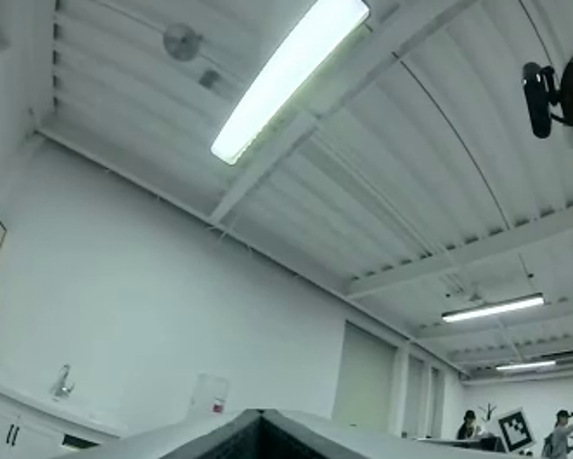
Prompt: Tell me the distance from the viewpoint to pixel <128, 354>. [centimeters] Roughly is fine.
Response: About 175 centimeters.

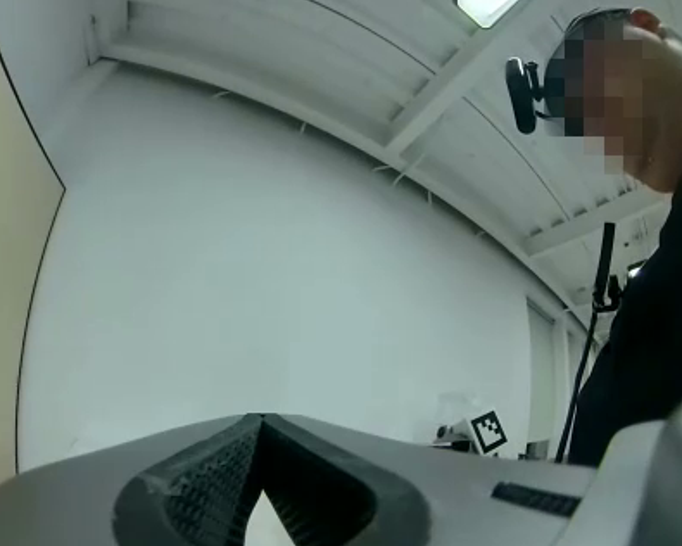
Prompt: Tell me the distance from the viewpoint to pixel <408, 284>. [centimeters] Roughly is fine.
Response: About 170 centimeters.

